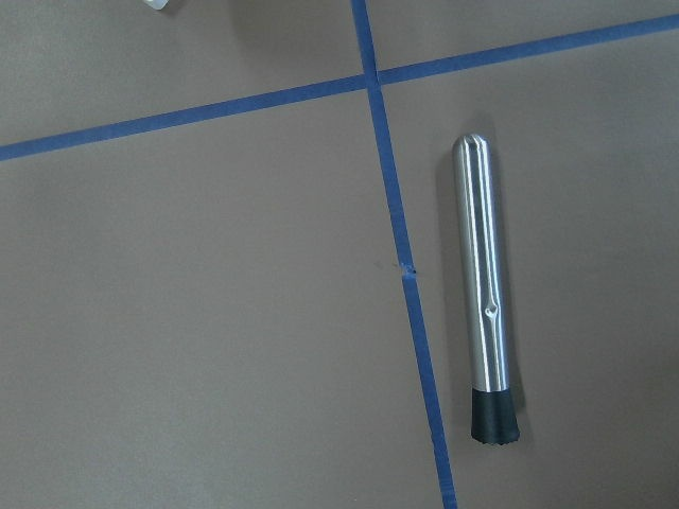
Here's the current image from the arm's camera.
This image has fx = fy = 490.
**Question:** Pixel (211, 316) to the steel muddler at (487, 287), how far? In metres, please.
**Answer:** approximately 0.194 metres

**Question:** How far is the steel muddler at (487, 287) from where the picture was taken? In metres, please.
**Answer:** approximately 0.334 metres

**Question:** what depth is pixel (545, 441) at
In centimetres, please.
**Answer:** approximately 35.7 centimetres

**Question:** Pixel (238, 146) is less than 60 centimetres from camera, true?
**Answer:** yes

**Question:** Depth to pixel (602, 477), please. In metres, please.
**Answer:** approximately 0.358 metres

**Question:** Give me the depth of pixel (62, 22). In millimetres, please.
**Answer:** approximately 341 millimetres

